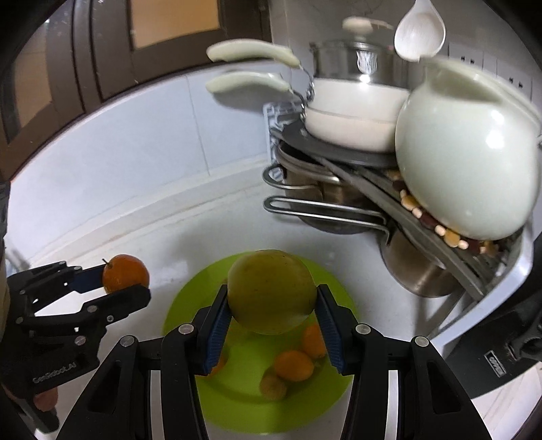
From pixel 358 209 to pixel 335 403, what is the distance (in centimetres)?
22.8

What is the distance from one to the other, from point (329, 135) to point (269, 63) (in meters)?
0.205

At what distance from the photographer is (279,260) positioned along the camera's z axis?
104mm

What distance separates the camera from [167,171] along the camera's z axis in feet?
1.110

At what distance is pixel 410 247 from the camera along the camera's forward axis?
0.660 feet

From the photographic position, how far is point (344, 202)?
26.1 cm

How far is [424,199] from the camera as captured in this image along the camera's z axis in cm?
13.5

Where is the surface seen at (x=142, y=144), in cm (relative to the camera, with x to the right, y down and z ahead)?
(-22.7, -15.2, 28.4)

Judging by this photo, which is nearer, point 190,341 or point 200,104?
point 190,341

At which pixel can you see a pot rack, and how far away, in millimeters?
(338, 158), 215 millimeters

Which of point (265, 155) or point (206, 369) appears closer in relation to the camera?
point (206, 369)

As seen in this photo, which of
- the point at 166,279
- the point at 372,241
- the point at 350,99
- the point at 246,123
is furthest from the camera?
the point at 246,123

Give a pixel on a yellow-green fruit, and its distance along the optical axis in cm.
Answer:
(271, 290), 9.5 cm

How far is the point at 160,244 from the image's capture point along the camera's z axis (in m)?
0.326

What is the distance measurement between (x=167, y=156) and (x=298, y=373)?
0.377m

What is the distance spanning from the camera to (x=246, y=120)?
0.340m

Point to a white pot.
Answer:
(464, 166)

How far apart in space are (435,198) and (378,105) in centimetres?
13.1

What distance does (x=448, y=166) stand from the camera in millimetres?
98

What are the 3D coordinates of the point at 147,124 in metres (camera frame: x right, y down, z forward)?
(-0.212, -0.180, 0.267)
